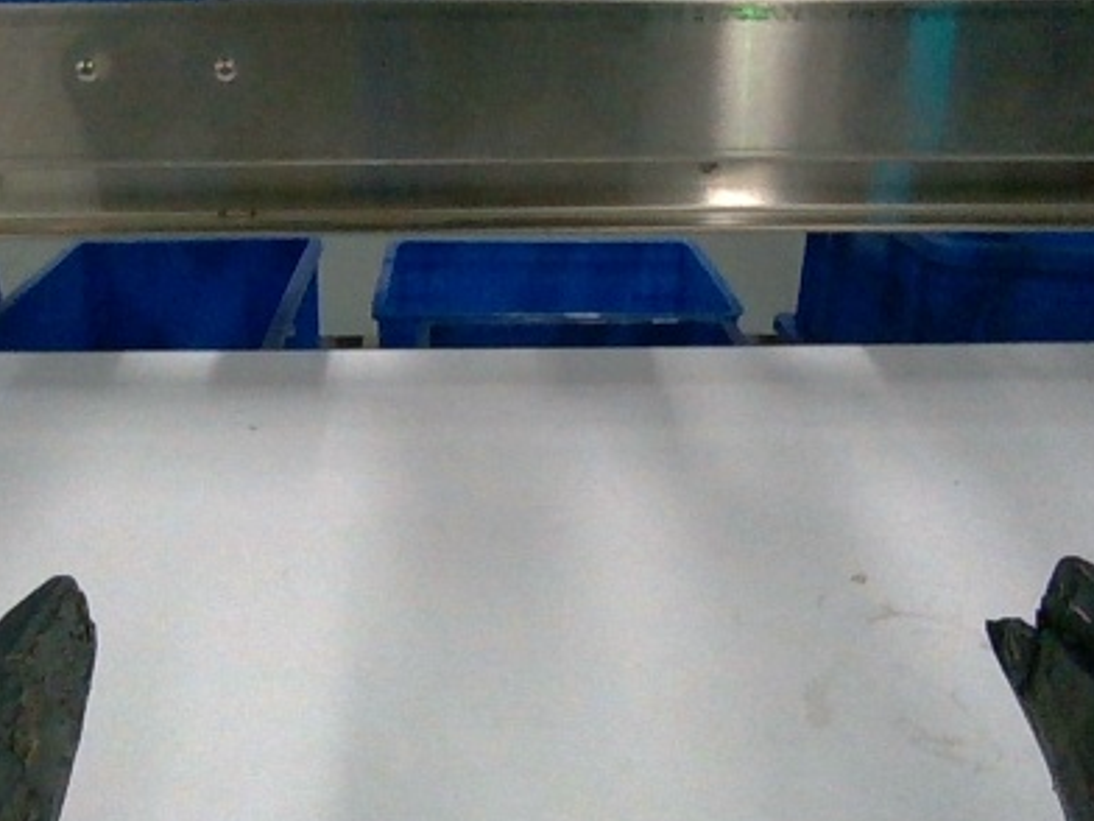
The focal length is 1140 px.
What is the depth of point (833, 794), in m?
0.34
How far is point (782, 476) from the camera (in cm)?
47.7
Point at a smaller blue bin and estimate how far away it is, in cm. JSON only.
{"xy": [629, 294], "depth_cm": 146.8}
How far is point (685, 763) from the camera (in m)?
0.35
